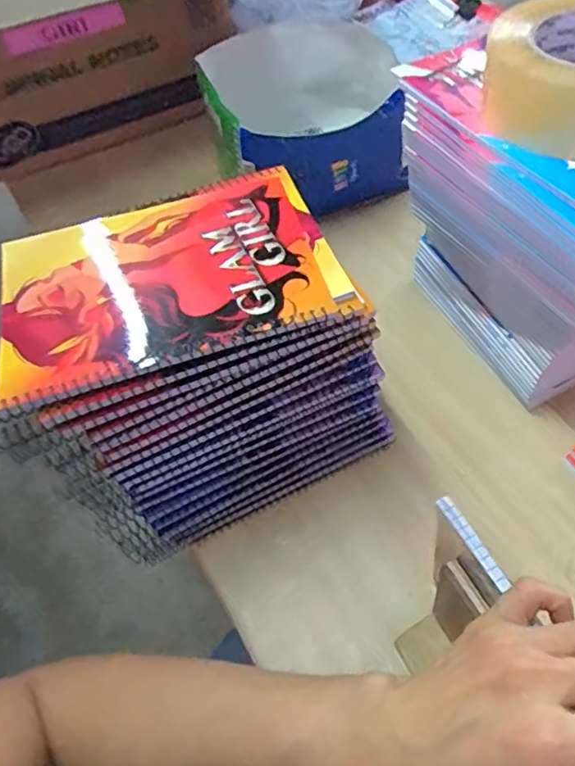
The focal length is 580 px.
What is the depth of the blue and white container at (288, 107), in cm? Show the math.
Endpoints: (204, 100), (405, 100)
Actual size ≈ 23.0 cm
Size in the image = 405 - 204 = 201 px
Distance = focal length · actual size / size in the image = 580 · 23.0 / 201 = 66.4 cm
